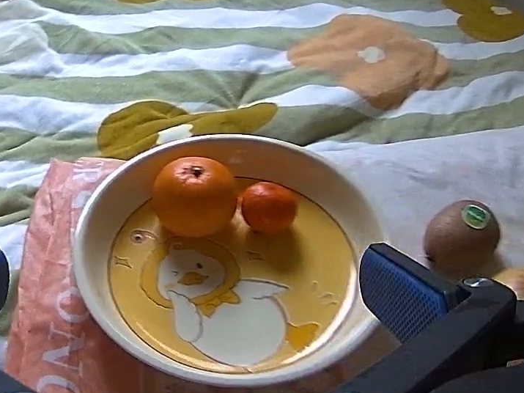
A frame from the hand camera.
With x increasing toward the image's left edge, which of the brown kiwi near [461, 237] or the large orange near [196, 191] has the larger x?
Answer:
The large orange.
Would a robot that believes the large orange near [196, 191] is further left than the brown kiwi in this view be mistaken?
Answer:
No.
